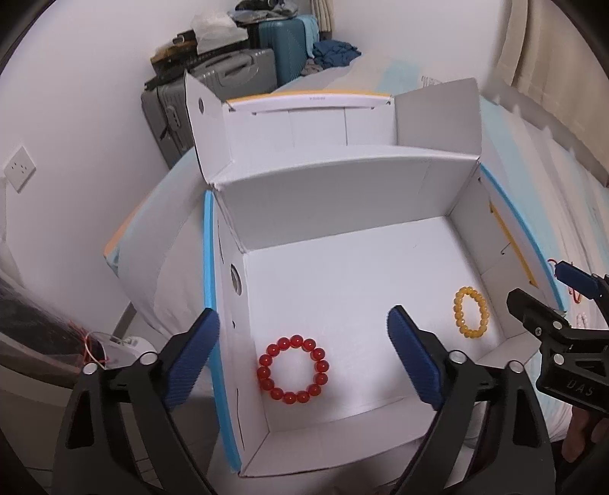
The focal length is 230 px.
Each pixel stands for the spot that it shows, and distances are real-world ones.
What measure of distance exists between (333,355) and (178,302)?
0.211 meters

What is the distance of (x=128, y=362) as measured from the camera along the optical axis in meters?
0.625

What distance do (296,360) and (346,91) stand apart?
1.529ft

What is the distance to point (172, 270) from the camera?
0.959 feet

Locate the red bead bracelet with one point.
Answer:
[293,374]

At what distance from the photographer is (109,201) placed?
559 millimetres

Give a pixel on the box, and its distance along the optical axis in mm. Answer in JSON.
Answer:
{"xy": [342, 205], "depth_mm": 264}

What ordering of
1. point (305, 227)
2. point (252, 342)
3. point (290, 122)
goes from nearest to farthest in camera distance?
1. point (252, 342)
2. point (305, 227)
3. point (290, 122)

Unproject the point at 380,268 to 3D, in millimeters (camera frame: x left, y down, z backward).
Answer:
(-98, 23, -285)

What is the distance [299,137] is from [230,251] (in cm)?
27.4

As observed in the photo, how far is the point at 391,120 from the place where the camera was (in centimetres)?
40.9

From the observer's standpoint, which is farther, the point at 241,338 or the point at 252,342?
the point at 252,342

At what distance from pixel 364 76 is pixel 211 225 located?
929mm

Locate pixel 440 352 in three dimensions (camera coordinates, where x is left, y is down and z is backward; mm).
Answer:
(-52, 39, -71)

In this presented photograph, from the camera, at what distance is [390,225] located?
1.043ft

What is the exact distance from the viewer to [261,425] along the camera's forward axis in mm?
169

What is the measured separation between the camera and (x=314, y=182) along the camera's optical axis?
22.5 centimetres

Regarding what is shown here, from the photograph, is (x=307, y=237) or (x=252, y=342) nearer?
(x=252, y=342)

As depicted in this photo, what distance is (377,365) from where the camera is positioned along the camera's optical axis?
0.224m
